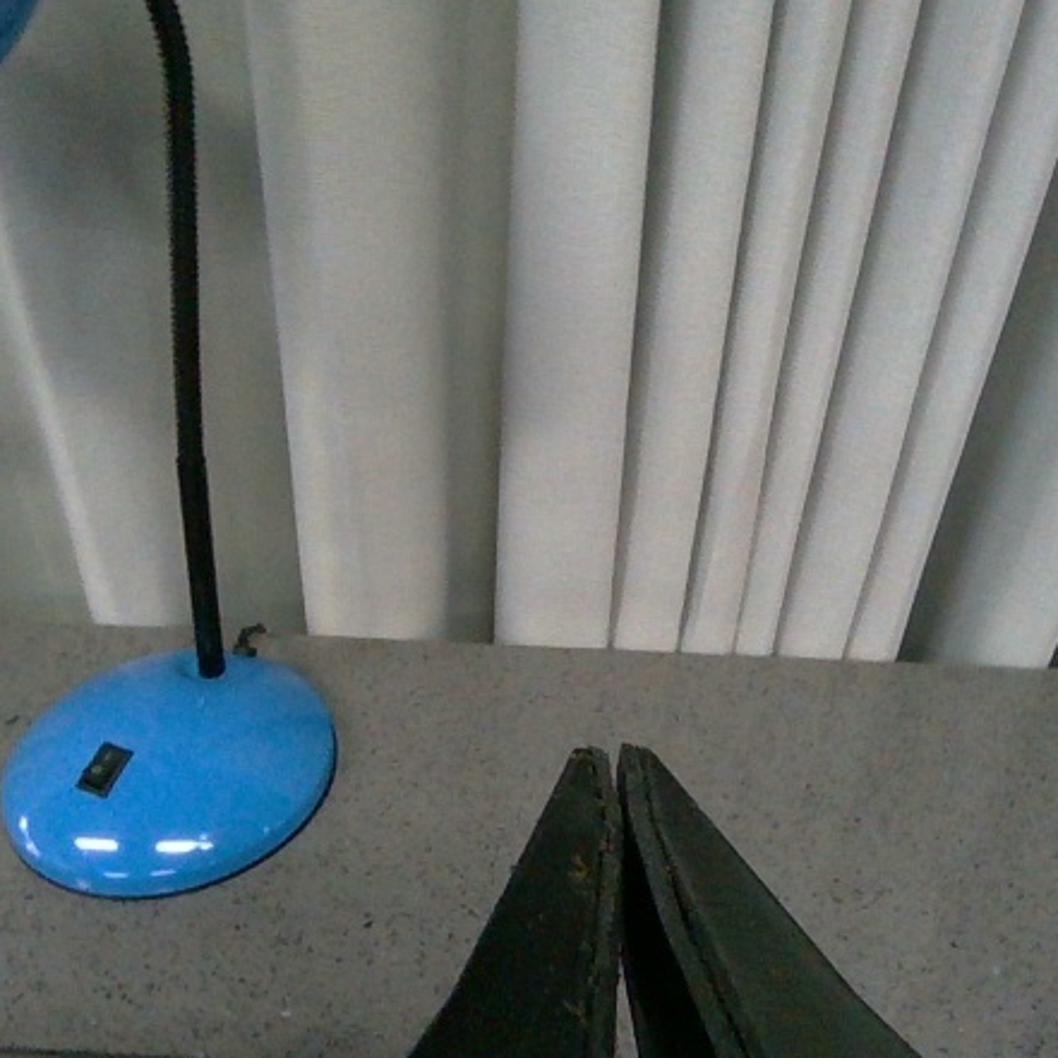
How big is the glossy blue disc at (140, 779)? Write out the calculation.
Actual size: about 13.6 cm
Endpoints: (3, 814), (331, 732)
Size in the image = sqrt((331 - 3)^2 + (814 - 732)^2) = 338 px
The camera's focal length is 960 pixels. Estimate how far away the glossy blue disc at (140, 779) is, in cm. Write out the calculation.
Depth = focal length * actual size / size in the image = 960 * 13.6 / 338 = 38.6 cm
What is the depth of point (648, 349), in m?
0.404
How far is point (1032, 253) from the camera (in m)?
0.414
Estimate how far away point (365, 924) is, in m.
0.358
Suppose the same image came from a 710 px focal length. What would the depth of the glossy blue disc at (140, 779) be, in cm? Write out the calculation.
Depth = focal length * actual size / size in the image = 710 * 13.6 / 338 = 28.6 cm
